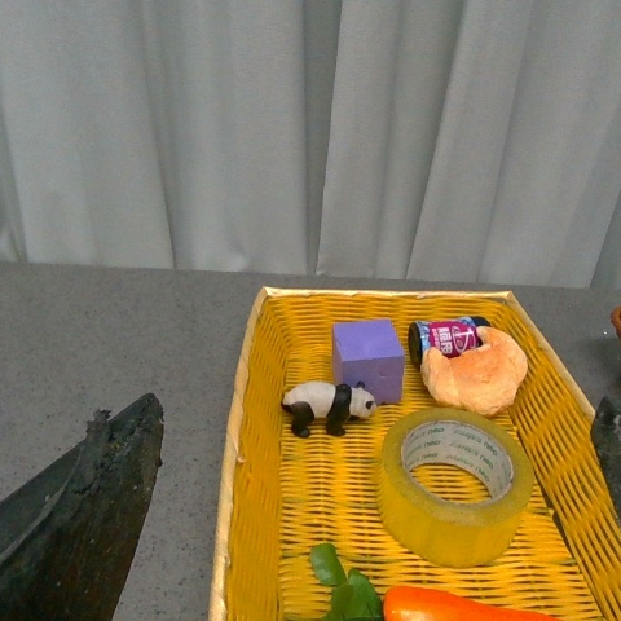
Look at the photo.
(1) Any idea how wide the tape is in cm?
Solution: My estimate is 10.2cm.
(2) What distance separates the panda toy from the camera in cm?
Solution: I'd estimate 44.0cm.
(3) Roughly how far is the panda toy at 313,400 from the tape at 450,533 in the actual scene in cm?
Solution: Roughly 15.5cm.
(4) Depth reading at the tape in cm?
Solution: 34.1cm or so.
